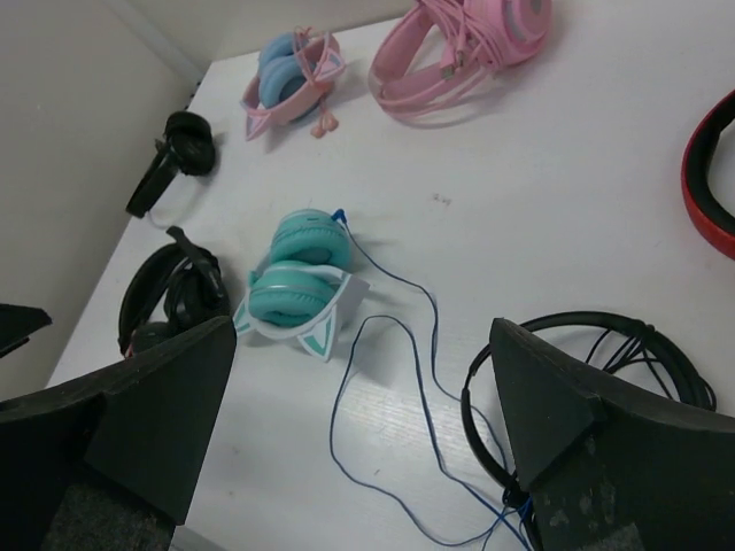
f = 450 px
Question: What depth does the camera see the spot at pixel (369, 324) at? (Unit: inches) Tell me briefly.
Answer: About 17.8 in from the camera.

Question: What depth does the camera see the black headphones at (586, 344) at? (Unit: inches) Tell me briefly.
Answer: About 13.9 in from the camera.

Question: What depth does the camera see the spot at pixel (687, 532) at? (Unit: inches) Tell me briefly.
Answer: About 2.4 in from the camera.

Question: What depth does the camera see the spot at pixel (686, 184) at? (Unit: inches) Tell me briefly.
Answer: About 13.4 in from the camera.

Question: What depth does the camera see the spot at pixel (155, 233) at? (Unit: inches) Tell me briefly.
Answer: About 27.2 in from the camera.

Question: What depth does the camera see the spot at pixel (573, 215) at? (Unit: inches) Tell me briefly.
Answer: About 15.9 in from the camera.

